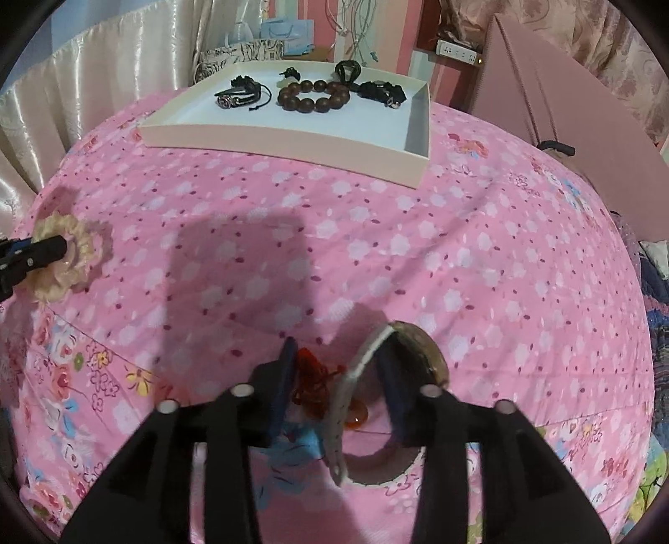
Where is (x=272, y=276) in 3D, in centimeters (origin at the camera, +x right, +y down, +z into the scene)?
(-3.8, 0.1, 15.6)

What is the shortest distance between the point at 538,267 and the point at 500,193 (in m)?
0.084

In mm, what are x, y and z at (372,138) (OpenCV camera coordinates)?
(39, -142, 241)

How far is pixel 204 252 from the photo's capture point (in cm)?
16.2

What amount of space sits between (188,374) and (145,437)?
83 millimetres

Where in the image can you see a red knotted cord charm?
(314, 377)

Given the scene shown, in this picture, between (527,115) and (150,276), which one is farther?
(527,115)

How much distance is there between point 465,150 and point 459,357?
23.5 centimetres

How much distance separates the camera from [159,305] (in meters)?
0.140

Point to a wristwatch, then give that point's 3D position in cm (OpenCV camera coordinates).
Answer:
(418, 352), at (3.7, 3.5, 10.8)

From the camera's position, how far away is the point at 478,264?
0.555 ft

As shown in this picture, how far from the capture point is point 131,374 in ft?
0.376

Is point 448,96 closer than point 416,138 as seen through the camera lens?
No

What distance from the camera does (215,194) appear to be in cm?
19.0

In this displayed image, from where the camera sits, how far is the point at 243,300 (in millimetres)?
147

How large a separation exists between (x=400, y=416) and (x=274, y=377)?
0.144 feet

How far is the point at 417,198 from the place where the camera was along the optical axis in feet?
0.658

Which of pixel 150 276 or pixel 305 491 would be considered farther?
pixel 150 276

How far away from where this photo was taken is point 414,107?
29.0 cm
